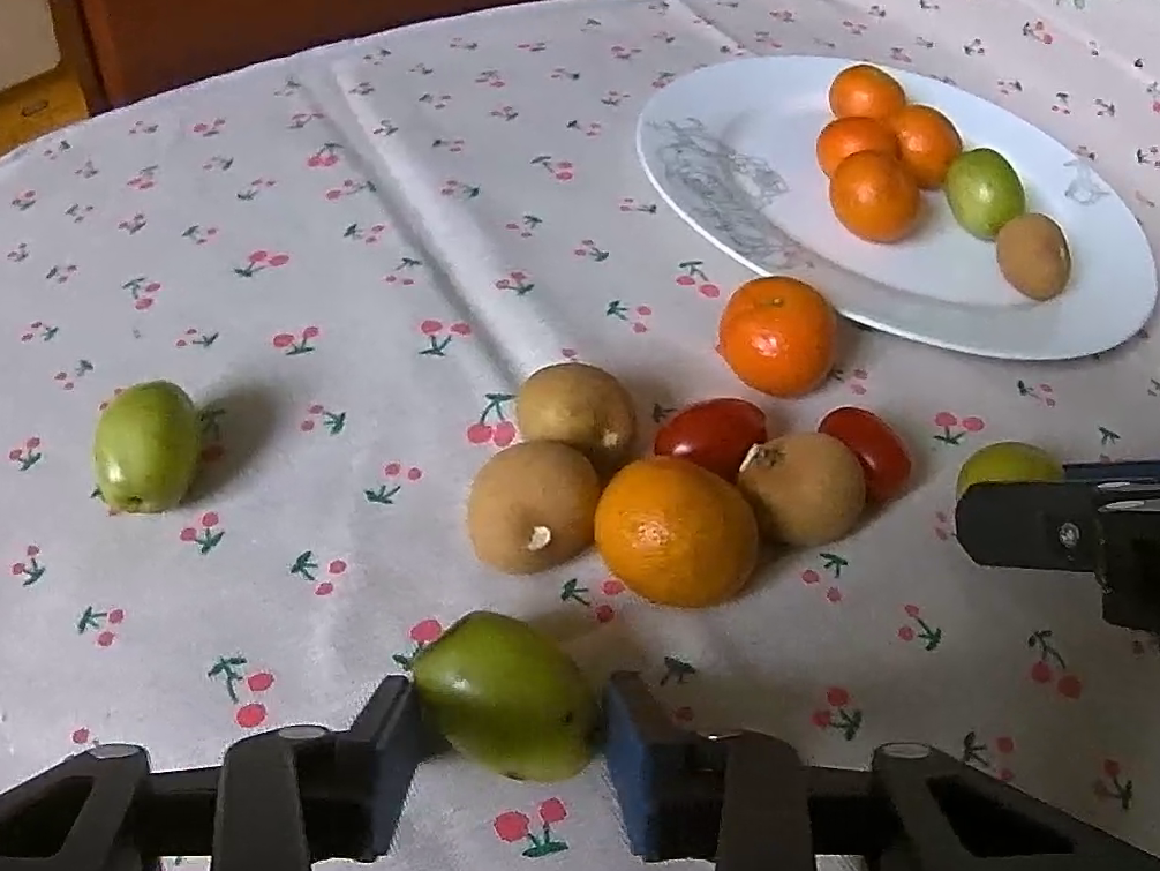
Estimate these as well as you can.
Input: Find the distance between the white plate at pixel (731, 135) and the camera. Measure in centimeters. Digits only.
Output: 30.3
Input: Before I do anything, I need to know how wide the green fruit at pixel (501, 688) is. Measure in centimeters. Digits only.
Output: 3.3
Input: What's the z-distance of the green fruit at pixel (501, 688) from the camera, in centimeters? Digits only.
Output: 13.7
